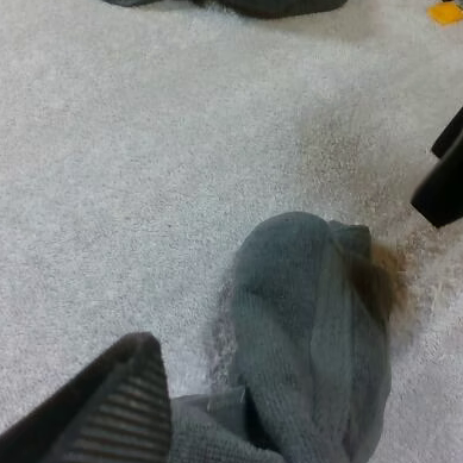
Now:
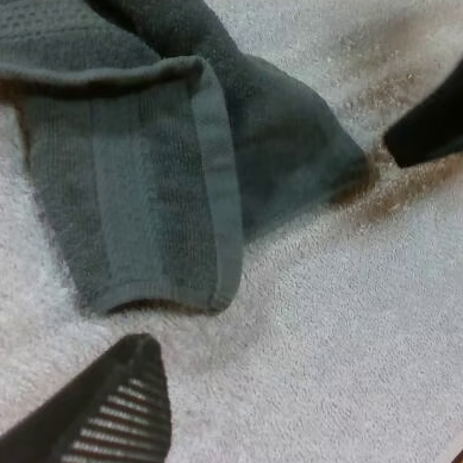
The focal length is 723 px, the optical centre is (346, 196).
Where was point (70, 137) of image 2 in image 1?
hidden
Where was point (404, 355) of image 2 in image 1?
out of view
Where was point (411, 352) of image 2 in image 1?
out of view
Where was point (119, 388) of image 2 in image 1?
on the gripper
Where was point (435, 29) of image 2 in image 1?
hidden
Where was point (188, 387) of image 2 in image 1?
out of view
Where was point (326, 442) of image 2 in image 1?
out of view
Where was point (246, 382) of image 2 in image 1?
out of view
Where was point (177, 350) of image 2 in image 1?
out of view
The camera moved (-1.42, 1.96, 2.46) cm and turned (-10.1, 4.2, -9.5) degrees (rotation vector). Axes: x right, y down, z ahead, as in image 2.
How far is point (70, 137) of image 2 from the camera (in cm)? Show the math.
Match in image 1: hidden, so can't triangulate
Depth ≈ 37.0 cm
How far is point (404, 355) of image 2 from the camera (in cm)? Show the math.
Match in image 1: out of view, so can't triangulate
Depth ≈ 39.3 cm
